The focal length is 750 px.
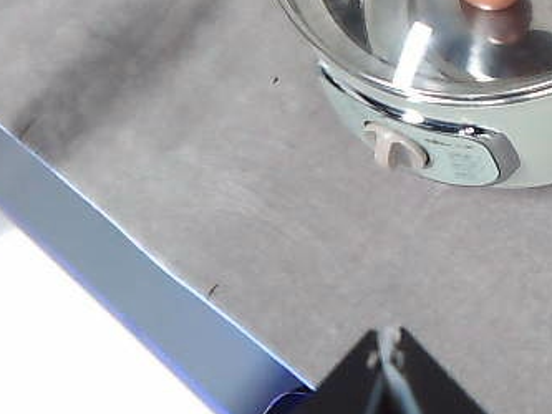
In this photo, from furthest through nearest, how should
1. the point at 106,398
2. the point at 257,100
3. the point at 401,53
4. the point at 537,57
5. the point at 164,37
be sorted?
the point at 164,37 > the point at 257,100 > the point at 106,398 > the point at 401,53 > the point at 537,57

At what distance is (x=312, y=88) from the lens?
0.535 metres

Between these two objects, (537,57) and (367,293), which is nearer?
(537,57)

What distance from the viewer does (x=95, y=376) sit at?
0.525 m

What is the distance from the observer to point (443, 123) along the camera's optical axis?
1.167 ft

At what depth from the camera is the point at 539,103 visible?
33.0 cm

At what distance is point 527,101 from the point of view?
12.95 inches

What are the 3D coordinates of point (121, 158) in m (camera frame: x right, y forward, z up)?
(-0.113, 0.580, 0.036)

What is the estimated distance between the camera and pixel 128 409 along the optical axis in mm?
508

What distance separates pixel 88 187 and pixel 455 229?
27.8cm

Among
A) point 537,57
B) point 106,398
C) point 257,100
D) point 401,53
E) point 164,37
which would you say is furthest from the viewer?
point 164,37

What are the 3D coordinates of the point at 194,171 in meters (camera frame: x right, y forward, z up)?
(-0.057, 0.551, 0.026)

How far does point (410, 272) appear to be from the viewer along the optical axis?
465 mm

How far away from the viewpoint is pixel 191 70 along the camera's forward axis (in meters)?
0.581

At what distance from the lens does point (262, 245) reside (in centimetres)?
51.2

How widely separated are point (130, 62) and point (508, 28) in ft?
0.986

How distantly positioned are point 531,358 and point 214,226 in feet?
0.762

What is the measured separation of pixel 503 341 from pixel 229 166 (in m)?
0.228

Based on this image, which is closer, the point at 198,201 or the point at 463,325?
the point at 463,325

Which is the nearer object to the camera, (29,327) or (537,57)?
(537,57)

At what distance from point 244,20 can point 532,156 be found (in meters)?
0.281

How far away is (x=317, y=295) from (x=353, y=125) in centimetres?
12.7

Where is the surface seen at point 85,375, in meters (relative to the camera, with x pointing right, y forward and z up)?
(-0.126, 0.528, -0.113)
